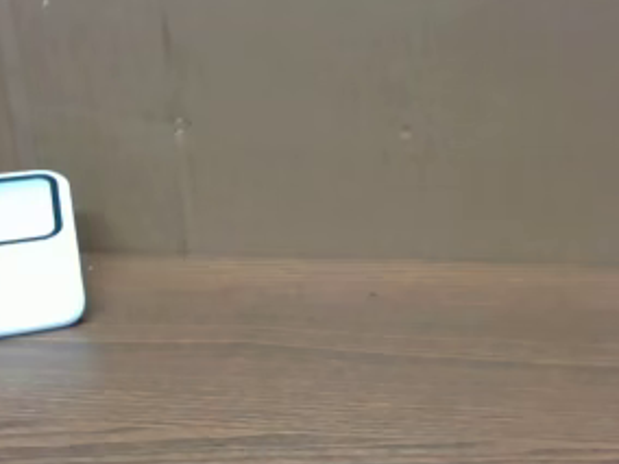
### what is distance of the surface at (197, 149) to the camera
A) 39.9 centimetres B) 62.0 centimetres
B) 62.0 centimetres

### From the camera, how far is the surface at (219, 101)?
A) 41.7 centimetres B) 60.2 centimetres C) 28.8 centimetres D) 87.1 centimetres
B) 60.2 centimetres

### The surface at (240, 462) vs the surface at (35, 96), which is nearer the lens?
A) the surface at (35, 96) B) the surface at (240, 462)
B) the surface at (240, 462)

### At what distance from the camera does the surface at (609, 90) appear?
A) 13.4 centimetres B) 56.8 centimetres C) 27.6 centimetres D) 117.0 centimetres
B) 56.8 centimetres

### If I'm looking through this camera, how far away is the surface at (195, 236)?
A) 65.1 centimetres B) 37.2 centimetres
A) 65.1 centimetres

### Straight-line distance, the surface at (195, 236) to the surface at (609, 90)?
A) 19.7 centimetres B) 37.1 centimetres
B) 37.1 centimetres

### Estimate the camera's range to the surface at (14, 138).
A) 63.2 centimetres B) 137.2 centimetres
A) 63.2 centimetres

